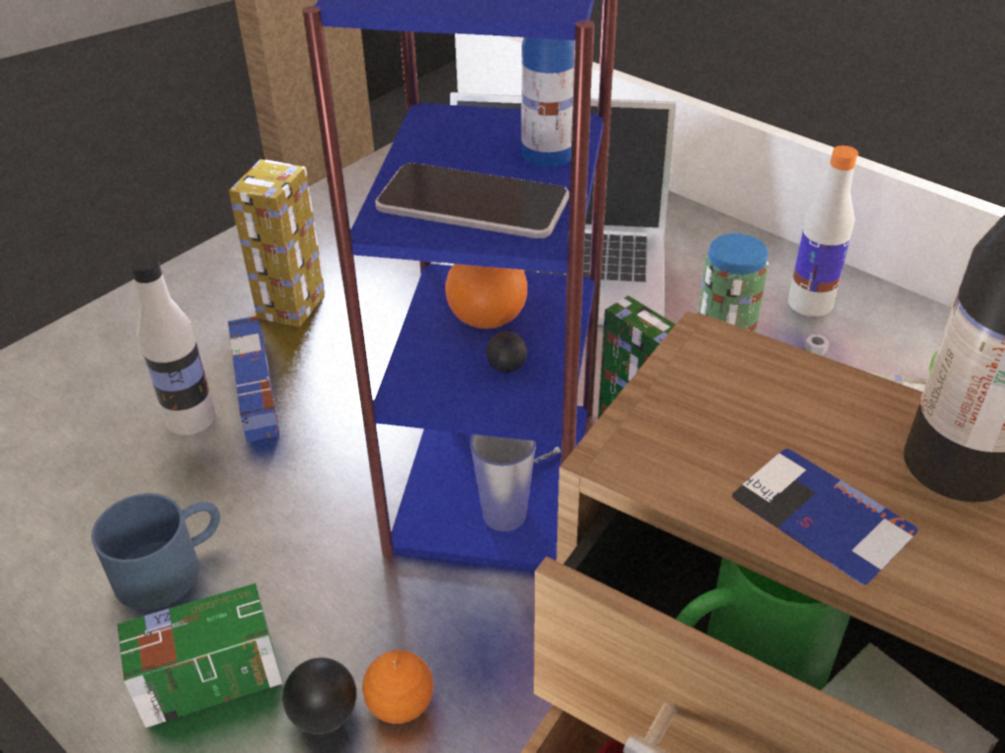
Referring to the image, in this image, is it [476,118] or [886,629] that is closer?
[886,629]

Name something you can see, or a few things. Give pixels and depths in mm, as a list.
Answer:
- mug (143, 536): 1106 mm
- phone (474, 200): 871 mm

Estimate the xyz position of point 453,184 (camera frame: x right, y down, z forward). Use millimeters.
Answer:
(-42, -164, 890)

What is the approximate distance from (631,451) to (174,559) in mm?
602

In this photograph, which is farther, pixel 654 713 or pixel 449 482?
pixel 449 482

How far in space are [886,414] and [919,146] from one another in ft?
8.439

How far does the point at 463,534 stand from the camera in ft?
3.637

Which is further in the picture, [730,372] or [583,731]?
[583,731]

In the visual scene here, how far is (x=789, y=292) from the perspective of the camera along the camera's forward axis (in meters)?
1.416

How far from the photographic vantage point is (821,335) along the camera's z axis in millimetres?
1343

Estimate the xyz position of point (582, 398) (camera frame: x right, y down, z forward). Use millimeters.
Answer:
(98, 27, 1281)

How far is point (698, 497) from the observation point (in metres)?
0.580

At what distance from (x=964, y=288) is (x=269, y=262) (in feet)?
3.204

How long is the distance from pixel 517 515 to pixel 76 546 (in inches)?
18.77

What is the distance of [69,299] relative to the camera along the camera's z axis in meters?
2.456

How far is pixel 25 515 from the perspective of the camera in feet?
3.786

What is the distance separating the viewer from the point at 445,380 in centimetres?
100.3

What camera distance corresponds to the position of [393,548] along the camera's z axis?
43.33 inches
